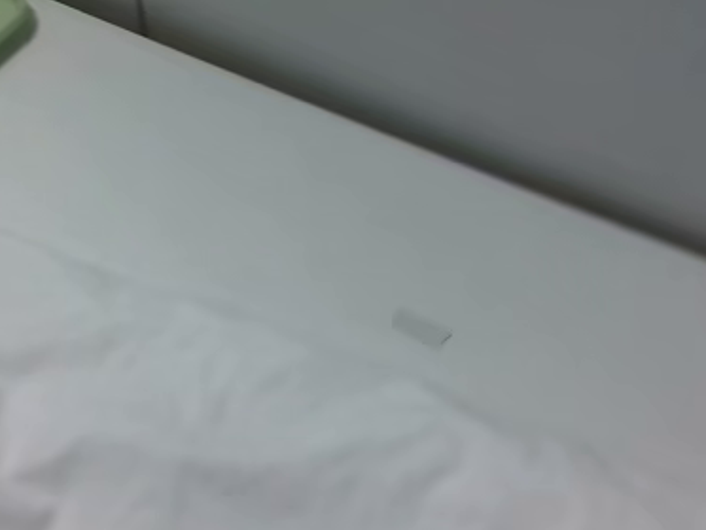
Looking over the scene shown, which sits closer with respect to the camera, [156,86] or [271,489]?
[271,489]

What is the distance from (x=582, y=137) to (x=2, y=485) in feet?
1.077

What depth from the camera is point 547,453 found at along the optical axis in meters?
0.517

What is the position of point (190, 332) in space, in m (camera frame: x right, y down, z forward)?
(-0.078, 0.032, 0.540)

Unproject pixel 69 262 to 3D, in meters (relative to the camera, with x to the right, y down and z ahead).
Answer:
(-0.142, -0.001, 0.563)

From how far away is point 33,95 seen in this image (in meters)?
0.653

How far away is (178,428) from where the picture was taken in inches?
19.79

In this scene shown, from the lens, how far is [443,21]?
0.583 meters

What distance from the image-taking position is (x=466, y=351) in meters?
0.554

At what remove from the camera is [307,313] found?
56.0cm

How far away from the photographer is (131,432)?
499 mm

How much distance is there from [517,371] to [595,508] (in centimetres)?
7.5

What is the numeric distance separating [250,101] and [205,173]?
6.8 centimetres

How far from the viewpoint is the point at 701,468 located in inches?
20.53

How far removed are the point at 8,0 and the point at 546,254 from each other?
36.7cm

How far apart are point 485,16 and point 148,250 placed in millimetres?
206

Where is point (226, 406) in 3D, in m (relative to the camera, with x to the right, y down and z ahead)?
(-0.057, 0.064, 0.513)

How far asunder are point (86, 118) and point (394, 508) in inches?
11.69

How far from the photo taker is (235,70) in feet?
2.270
